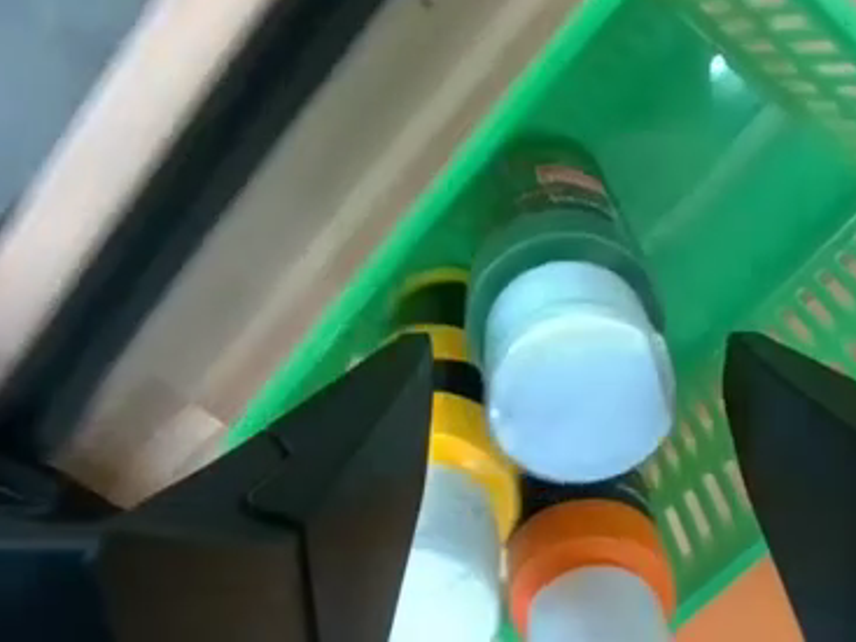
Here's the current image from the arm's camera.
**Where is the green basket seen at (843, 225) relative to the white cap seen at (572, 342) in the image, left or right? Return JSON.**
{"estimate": "right"}

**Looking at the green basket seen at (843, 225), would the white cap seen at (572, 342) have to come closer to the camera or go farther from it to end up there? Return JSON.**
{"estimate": "farther"}

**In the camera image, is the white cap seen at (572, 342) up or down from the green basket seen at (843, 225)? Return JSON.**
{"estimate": "down"}

